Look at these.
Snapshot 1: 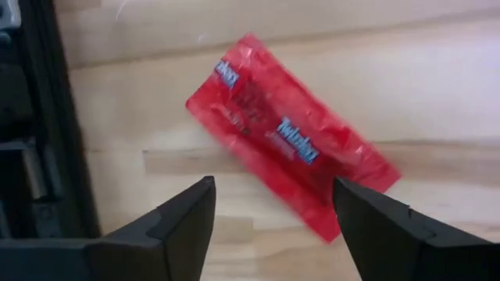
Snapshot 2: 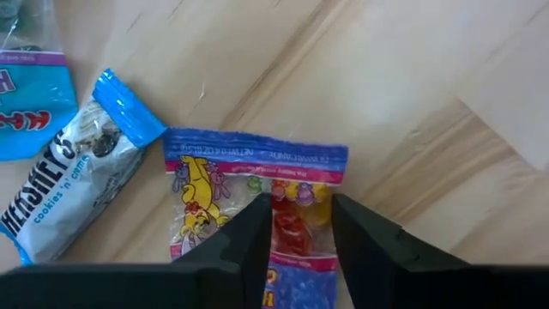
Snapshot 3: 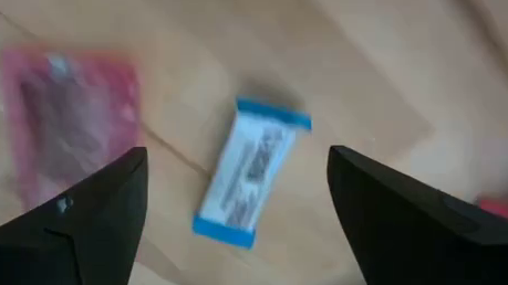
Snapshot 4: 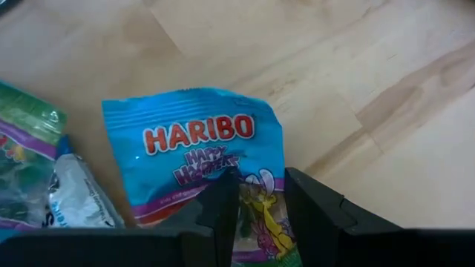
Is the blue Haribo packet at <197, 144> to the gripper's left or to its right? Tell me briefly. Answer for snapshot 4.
Left, that's it.
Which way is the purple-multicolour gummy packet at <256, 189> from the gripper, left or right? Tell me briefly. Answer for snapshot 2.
Left.
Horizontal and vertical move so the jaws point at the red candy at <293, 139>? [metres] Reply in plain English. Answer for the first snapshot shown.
Needs 0.011 meters right and 0.012 meters up to point at the red candy at <293, 139>.
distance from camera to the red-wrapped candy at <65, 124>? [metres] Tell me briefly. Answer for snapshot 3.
Roughly 0.169 meters from the viewpoint.
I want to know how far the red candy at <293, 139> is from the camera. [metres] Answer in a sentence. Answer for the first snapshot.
That's 0.131 meters.
